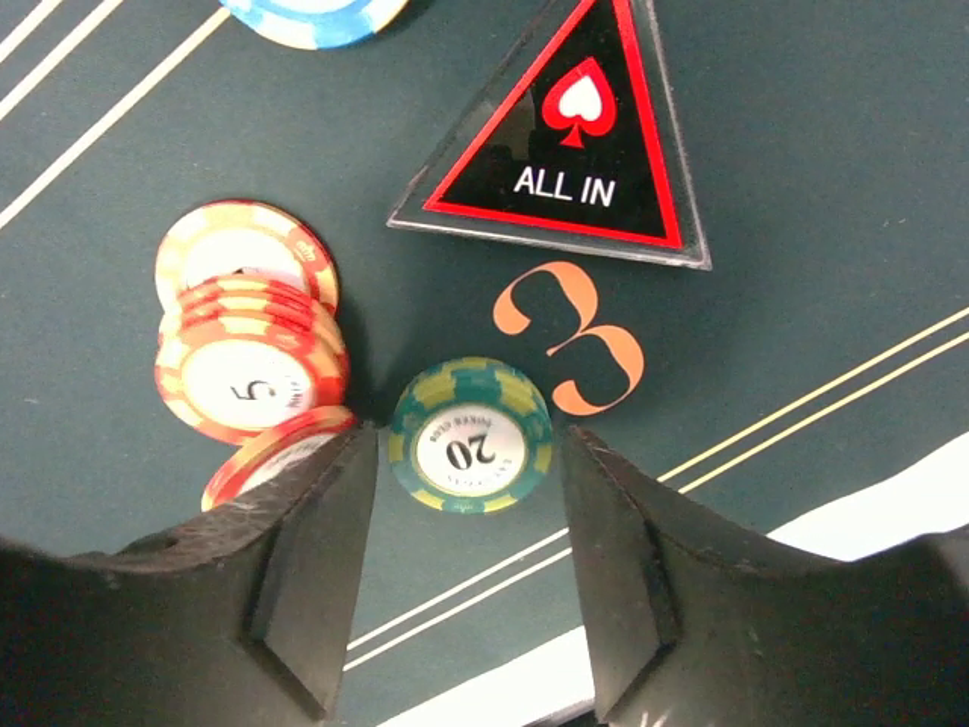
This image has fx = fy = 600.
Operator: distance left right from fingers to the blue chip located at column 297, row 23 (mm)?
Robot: 28 mm to the left.
